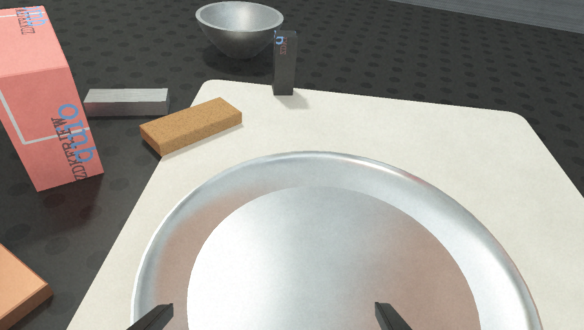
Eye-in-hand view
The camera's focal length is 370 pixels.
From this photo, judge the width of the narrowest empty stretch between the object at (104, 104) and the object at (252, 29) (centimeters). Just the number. 9
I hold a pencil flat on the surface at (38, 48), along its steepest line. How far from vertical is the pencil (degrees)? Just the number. 90
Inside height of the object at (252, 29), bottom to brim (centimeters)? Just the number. 3
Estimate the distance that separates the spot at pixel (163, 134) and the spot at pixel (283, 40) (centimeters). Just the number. 13
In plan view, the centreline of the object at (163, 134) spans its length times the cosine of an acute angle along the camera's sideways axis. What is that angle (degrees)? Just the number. 43
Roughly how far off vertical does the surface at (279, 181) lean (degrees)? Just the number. 70
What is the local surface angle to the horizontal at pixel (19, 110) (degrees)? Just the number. 90
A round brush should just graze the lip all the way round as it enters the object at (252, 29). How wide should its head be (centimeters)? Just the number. 9
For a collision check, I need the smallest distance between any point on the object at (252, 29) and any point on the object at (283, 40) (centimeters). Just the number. 5
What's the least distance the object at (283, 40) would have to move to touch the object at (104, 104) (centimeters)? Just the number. 10
